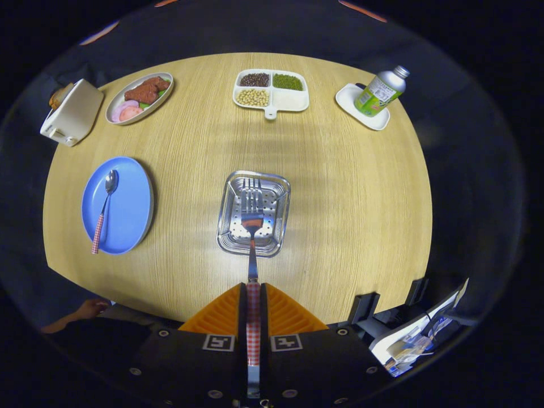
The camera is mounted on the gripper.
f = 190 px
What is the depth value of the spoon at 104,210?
264mm.

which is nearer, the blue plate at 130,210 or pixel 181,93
The blue plate at 130,210.

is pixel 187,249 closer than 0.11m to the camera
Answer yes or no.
No.

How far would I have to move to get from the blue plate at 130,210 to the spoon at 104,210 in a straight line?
79mm.

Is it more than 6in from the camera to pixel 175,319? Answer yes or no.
Yes.

